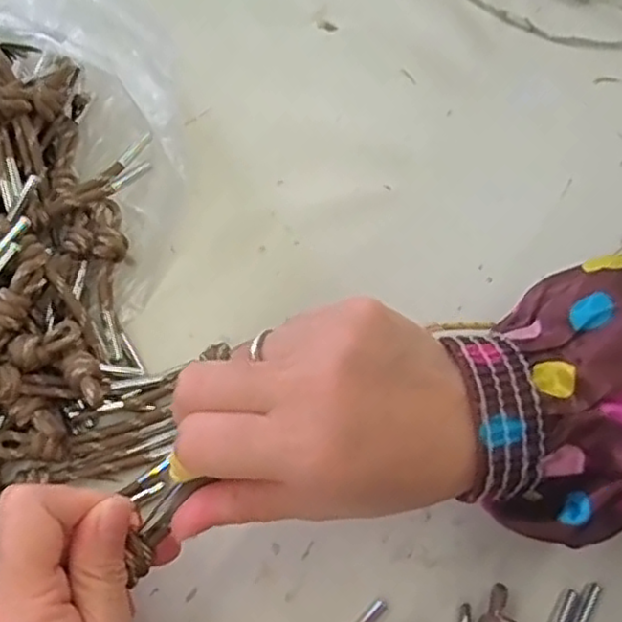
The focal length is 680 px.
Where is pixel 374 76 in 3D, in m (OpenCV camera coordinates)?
(0.036, -0.135, 0.403)

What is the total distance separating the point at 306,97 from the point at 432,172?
0.08 metres

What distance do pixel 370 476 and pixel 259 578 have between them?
0.321 ft

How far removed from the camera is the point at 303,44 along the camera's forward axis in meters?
0.41

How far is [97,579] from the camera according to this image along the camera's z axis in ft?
0.72

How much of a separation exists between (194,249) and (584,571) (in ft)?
0.77

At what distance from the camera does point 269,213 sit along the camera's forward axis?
0.36 metres

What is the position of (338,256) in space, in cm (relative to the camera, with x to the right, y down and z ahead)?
(1.3, -2.7, 35.3)

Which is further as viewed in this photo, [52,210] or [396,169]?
[396,169]

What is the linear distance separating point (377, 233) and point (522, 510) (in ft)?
0.53

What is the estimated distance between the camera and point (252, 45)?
1.365 ft

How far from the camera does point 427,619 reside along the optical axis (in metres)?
0.28

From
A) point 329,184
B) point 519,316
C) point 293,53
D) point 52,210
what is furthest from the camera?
point 293,53

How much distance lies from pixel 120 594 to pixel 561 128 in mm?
333

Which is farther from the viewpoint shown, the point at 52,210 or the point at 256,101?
the point at 256,101

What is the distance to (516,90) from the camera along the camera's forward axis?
1.324 ft

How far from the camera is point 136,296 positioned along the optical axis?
33.5cm

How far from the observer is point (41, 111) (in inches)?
13.12

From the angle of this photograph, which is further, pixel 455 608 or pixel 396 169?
pixel 396 169

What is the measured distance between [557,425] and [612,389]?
0.070ft

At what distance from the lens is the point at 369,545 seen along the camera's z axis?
295mm

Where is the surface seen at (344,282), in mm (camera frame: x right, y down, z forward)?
(16, -14, 348)

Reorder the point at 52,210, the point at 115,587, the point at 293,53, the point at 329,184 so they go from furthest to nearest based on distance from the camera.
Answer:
1. the point at 293,53
2. the point at 329,184
3. the point at 52,210
4. the point at 115,587
